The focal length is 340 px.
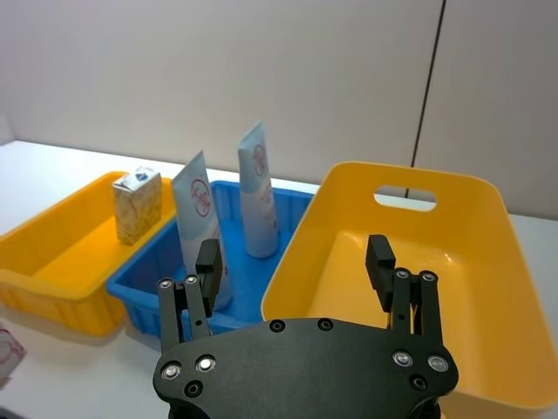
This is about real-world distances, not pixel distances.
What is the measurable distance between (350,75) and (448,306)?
0.337m

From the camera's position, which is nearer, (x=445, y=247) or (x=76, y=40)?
(x=445, y=247)

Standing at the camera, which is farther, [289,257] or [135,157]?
[135,157]

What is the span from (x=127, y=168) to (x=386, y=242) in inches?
25.38

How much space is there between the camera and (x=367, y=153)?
56.1 centimetres

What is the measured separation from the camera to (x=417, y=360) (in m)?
0.107

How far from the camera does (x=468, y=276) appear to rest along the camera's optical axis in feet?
1.288

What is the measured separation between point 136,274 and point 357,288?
24.7 cm

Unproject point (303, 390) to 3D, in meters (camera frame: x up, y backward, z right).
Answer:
(-0.053, -0.100, 0.007)

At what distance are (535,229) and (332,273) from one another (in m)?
0.320

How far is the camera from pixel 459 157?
0.508 meters

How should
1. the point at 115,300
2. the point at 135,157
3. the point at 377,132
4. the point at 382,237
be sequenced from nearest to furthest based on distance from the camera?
the point at 382,237, the point at 115,300, the point at 377,132, the point at 135,157

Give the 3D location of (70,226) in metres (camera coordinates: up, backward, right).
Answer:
(-0.026, -0.474, -0.293)

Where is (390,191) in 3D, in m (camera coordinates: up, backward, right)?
(0.028, -0.577, 0.184)

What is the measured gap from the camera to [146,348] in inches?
13.83

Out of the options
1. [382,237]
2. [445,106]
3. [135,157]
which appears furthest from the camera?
[135,157]

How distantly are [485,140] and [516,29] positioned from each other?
0.465 ft

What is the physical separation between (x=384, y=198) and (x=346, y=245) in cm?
14.9

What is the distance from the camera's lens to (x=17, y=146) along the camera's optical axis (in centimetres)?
78.2

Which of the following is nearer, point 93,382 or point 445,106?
point 93,382

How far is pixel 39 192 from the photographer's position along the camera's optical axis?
0.618m

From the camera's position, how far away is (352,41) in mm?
472

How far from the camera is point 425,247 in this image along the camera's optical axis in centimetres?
44.2
